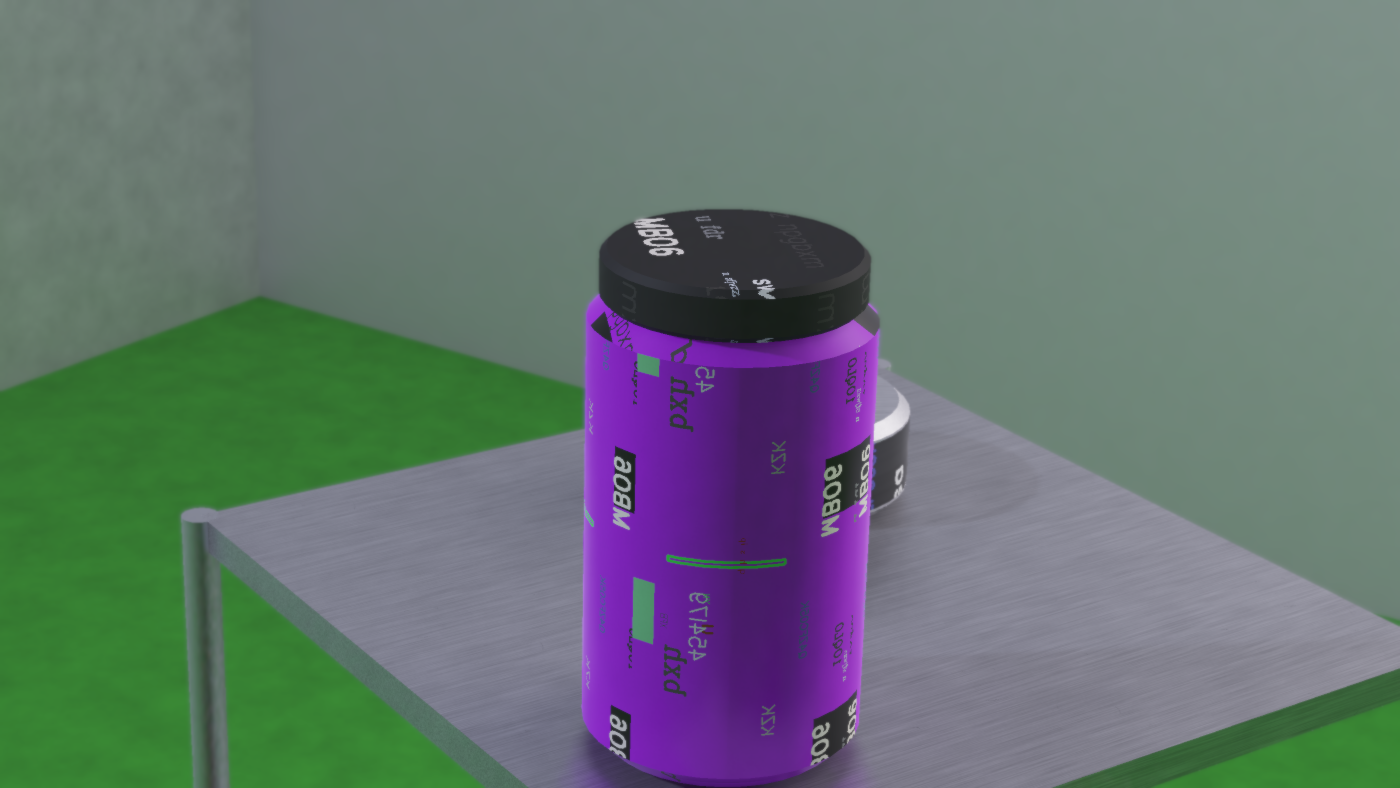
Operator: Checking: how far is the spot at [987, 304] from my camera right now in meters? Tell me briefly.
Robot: Its depth is about 3.91 meters.
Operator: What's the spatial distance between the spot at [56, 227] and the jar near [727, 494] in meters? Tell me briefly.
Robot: Somewhere around 3.76 meters.
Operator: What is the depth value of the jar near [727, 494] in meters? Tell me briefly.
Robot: Roughly 0.74 meters from the viewpoint.
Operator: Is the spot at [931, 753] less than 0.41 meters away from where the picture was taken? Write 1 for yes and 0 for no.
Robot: 0
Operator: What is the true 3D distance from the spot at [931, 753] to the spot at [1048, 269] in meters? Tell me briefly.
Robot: About 3.08 meters.
